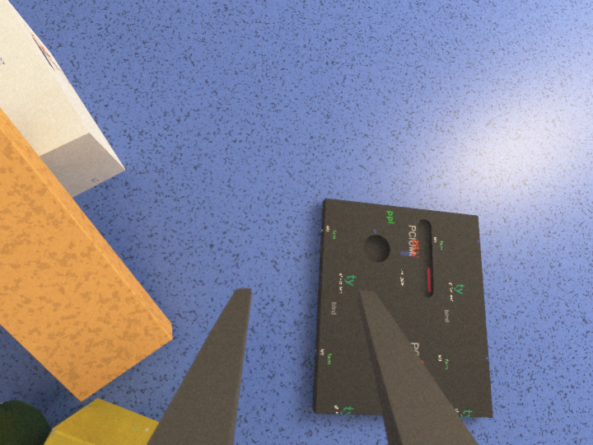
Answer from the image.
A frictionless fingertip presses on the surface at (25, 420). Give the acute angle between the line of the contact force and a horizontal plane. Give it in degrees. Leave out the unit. 0
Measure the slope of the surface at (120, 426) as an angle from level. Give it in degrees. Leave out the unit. 90
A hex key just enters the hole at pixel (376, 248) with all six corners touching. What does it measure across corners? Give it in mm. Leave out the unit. 19
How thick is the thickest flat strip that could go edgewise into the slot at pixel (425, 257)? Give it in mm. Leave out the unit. 10
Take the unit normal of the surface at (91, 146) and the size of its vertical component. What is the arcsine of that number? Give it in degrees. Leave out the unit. 0
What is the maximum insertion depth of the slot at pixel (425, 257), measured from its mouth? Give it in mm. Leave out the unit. 3
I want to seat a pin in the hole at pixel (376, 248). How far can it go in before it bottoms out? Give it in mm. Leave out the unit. 5
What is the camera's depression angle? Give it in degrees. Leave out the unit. 74
